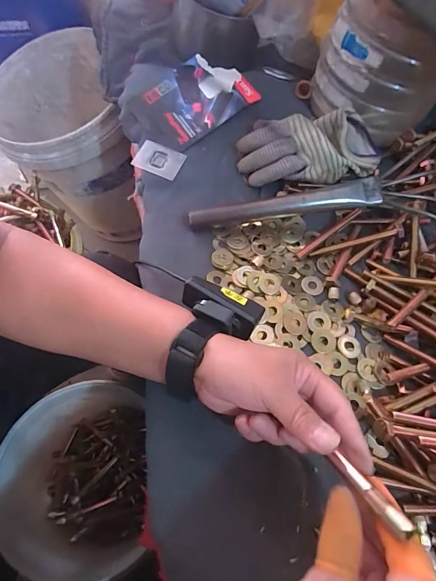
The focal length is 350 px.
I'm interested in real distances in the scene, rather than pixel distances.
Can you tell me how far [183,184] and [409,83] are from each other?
0.947ft

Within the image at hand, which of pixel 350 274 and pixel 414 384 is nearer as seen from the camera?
pixel 414 384

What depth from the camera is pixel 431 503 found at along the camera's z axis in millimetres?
297

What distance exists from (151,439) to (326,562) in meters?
0.18

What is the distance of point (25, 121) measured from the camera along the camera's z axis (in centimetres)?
79.7

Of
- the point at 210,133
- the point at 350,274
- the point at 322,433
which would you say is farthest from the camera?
the point at 210,133

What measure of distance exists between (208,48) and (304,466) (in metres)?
0.56

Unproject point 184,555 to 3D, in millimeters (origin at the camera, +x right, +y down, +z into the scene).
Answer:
(-27, 212, 283)

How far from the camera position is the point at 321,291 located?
39.4 centimetres

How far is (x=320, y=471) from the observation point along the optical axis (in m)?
0.31

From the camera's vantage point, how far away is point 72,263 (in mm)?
322

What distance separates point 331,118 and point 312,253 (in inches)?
7.00

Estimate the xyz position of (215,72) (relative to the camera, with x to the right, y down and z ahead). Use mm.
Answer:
(-4, -294, 476)

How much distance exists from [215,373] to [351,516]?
0.12m

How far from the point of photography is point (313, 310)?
1.250 ft

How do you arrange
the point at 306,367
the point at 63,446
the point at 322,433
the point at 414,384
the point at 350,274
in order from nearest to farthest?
the point at 322,433
the point at 306,367
the point at 414,384
the point at 350,274
the point at 63,446

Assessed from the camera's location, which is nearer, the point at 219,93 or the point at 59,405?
the point at 219,93

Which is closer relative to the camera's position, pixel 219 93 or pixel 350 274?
pixel 350 274

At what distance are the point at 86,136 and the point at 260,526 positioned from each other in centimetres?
63.1

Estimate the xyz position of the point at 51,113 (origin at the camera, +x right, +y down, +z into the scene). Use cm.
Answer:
(-39.4, -41.9, 83.9)

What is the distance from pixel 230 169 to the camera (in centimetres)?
45.9

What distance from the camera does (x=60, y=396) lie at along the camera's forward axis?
566 mm

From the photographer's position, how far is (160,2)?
23.53 inches
